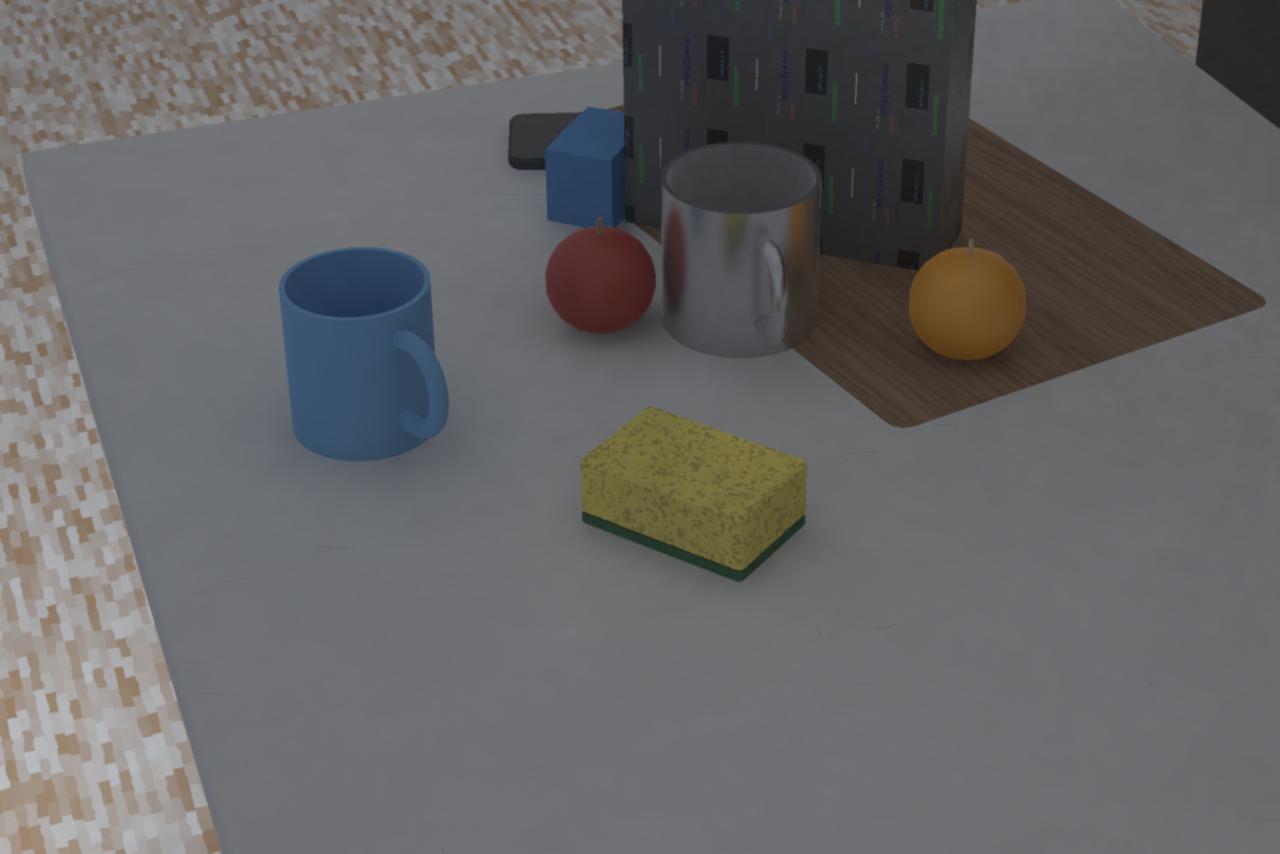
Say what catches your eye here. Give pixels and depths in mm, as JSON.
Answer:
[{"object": "sponge", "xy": [694, 492], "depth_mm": 1202}]

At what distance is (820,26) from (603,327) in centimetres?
21.3

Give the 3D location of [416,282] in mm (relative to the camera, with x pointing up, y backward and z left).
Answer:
(77, -1311, 119)

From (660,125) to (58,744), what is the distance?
121.7cm

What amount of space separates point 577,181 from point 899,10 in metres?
0.234

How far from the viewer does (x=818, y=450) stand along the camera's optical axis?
4.280ft

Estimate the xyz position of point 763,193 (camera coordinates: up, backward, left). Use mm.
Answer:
(135, -1423, -71)

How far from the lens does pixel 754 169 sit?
4.647 ft

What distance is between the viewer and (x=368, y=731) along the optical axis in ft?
3.649

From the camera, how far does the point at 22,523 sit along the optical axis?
108.34 inches

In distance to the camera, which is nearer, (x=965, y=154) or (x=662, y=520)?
(x=662, y=520)

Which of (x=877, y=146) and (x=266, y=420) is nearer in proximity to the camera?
(x=266, y=420)

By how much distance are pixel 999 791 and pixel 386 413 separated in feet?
1.300

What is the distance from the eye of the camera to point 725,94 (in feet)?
4.767

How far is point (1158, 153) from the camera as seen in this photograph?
5.244ft

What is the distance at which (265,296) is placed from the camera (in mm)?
1451

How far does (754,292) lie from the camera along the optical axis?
4.471 ft

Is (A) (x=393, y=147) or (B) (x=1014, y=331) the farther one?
(A) (x=393, y=147)
